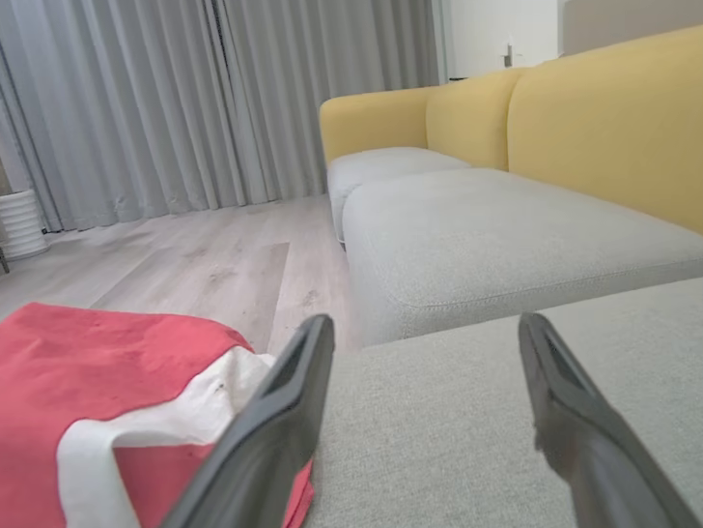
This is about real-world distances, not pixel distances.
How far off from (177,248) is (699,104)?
8.055 ft

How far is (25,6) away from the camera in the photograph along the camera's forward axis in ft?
10.857

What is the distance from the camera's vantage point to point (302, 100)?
11.724 ft

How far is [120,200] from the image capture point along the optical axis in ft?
12.048

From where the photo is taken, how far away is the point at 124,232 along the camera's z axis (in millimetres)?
3307

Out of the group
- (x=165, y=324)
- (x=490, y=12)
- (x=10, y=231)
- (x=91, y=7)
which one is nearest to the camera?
(x=165, y=324)

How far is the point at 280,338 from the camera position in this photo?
138.3cm

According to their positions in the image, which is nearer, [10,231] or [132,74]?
[10,231]

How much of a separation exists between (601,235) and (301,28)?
3.254 m

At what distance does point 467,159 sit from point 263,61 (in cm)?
207.7

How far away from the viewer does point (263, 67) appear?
350.6 centimetres

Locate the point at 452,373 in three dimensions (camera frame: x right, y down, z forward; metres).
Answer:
(0.080, 0.087, 0.364)

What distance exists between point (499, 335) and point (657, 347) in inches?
5.26

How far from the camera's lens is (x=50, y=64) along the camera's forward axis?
340.7cm

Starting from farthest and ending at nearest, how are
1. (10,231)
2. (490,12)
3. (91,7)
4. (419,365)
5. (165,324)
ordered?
(91,7)
(10,231)
(490,12)
(419,365)
(165,324)

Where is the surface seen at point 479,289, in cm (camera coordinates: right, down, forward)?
(17.7, 3.5, 63.5)

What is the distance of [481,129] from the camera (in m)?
1.832

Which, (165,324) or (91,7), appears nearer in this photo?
(165,324)

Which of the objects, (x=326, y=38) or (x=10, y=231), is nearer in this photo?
(x=10, y=231)

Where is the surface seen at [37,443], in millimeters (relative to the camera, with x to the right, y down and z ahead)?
(-126, 72, 202)

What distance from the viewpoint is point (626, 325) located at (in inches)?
15.16

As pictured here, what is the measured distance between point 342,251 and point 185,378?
5.975 ft

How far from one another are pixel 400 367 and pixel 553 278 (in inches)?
13.68
